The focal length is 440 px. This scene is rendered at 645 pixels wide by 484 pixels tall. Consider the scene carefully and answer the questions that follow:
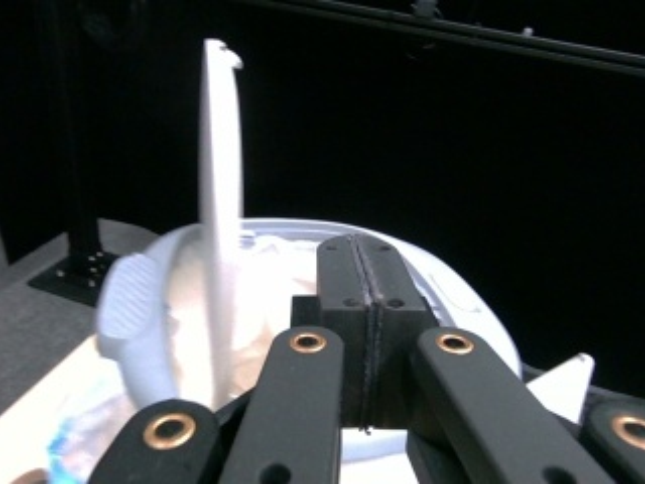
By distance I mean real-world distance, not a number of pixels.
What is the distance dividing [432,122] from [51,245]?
5.420 ft

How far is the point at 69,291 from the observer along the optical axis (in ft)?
5.088

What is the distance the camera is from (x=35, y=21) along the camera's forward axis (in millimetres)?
1190

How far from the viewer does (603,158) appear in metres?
1.041

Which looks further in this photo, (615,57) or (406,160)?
(406,160)

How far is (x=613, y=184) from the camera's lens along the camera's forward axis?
105.8 centimetres

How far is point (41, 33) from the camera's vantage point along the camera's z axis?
120.2 cm

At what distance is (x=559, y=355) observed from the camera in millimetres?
1296

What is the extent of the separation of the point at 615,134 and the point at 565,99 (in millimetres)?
140

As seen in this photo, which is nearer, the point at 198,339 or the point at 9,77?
the point at 198,339

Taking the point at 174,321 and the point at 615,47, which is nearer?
the point at 174,321

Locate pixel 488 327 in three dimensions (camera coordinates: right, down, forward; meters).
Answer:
(0.095, 0.049, 0.251)

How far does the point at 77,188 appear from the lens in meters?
1.435

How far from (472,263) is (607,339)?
42.6cm

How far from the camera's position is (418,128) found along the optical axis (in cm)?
114.3

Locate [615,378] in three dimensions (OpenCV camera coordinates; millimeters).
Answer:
(848, 394, 1269)

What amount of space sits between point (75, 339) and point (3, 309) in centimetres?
32.0

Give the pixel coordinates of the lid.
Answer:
(218, 192)
